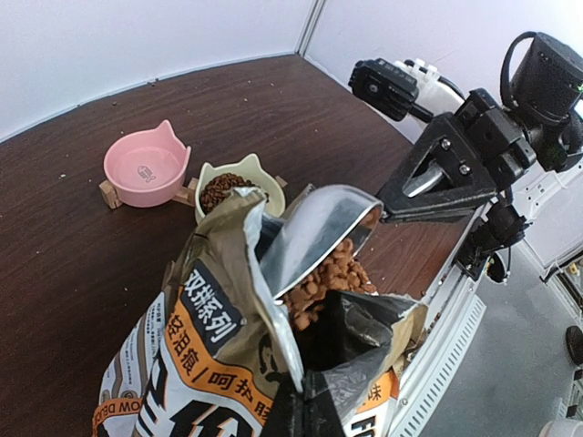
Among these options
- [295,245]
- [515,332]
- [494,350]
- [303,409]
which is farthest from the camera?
[515,332]

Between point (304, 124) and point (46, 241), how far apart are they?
21.54 inches

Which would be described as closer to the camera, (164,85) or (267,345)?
(267,345)

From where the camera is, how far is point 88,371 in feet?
0.903

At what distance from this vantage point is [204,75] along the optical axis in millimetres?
655

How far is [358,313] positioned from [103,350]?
326mm

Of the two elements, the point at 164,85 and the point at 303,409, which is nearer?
the point at 303,409

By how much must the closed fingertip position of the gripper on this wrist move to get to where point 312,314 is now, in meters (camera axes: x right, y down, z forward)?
(0.005, -0.012, 0.048)

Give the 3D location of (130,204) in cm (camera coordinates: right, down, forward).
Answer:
(-24.2, -3.3, 39.3)

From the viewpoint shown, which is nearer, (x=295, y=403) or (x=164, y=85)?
(x=295, y=403)

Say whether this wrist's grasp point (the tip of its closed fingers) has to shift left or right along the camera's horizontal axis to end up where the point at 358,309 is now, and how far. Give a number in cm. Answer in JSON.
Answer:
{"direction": "right", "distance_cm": 2.6}

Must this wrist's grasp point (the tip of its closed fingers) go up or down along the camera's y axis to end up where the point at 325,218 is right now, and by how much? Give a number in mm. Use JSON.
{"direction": "up", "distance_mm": 57}

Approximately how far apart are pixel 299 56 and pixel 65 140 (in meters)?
0.709

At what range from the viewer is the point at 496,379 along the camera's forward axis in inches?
17.05

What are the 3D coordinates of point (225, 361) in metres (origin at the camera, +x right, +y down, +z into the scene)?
(-0.027, 0.049, 0.103)

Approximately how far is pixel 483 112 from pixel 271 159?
1.397 feet

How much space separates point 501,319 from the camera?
51.5 cm

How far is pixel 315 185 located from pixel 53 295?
460 millimetres

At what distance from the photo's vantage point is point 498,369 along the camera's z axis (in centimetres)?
44.7

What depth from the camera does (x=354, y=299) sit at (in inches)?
5.54

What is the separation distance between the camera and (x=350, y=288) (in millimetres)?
152

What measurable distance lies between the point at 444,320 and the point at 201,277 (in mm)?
475

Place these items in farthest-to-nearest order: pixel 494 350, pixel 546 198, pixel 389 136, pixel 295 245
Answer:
pixel 389 136 → pixel 494 350 → pixel 546 198 → pixel 295 245

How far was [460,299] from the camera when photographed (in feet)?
1.669

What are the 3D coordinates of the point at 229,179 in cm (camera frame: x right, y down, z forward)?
(-10.3, -7.0, 43.8)

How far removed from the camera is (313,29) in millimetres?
843

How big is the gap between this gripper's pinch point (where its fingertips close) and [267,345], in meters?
0.018
